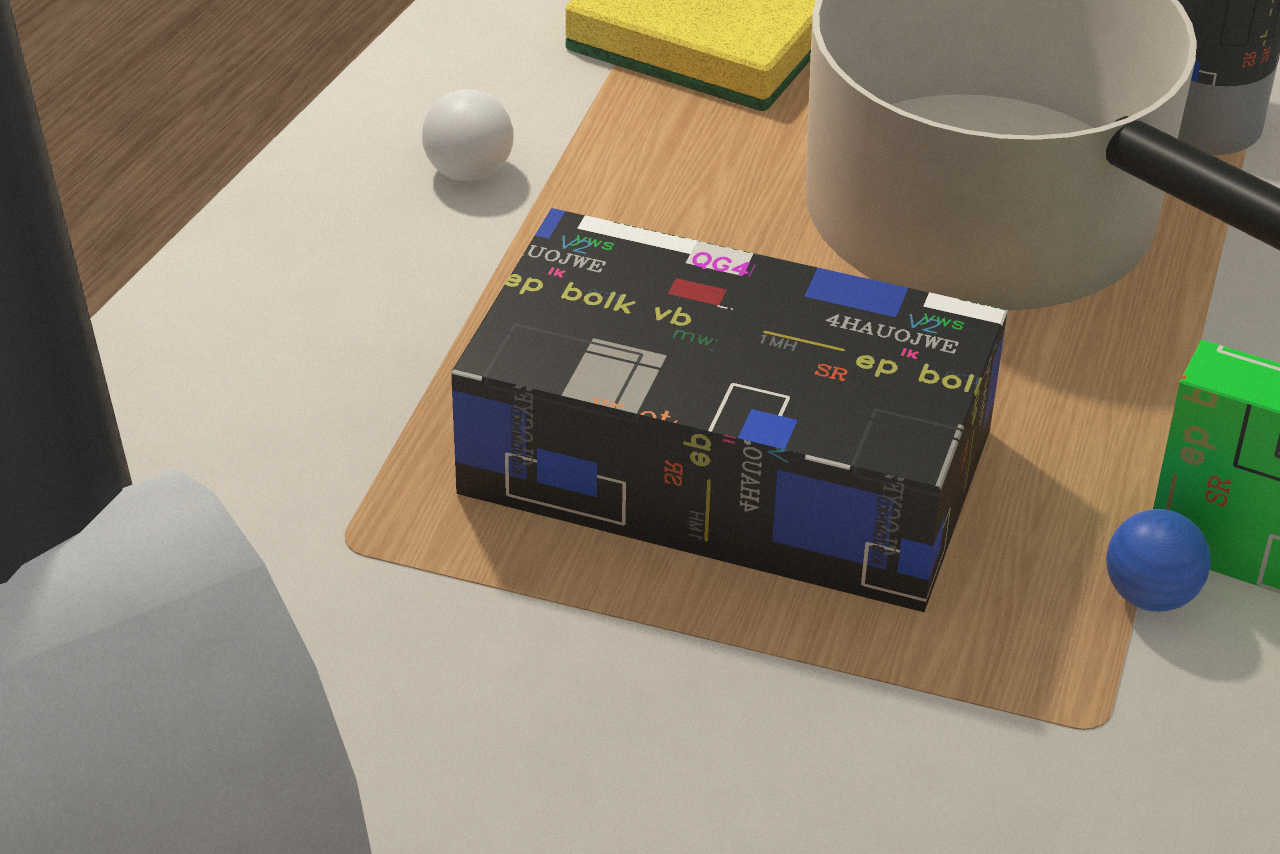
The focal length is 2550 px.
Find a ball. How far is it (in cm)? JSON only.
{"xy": [1158, 560], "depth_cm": 97.2}
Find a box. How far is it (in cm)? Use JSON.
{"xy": [729, 405], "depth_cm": 98.3}
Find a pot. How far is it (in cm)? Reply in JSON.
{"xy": [1003, 187], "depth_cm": 108.7}
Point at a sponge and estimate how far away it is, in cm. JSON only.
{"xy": [699, 42], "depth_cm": 124.2}
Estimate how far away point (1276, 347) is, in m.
1.12
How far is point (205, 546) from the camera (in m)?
0.45
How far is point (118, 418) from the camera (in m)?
1.07
